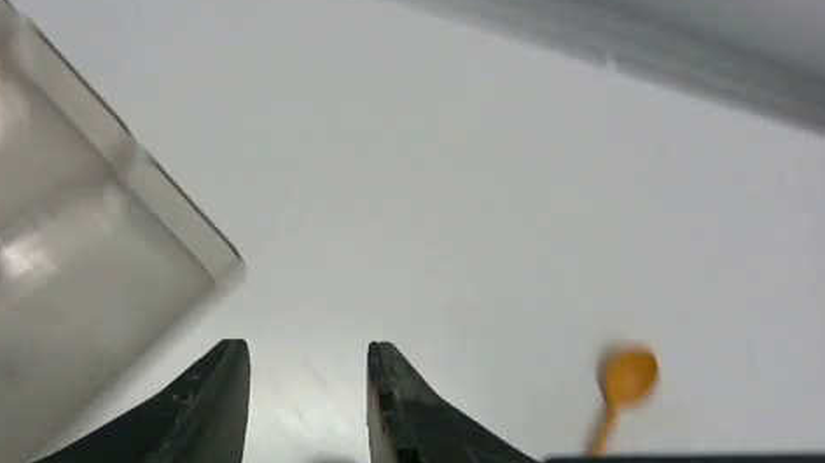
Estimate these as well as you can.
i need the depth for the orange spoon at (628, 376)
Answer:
48.0 centimetres.
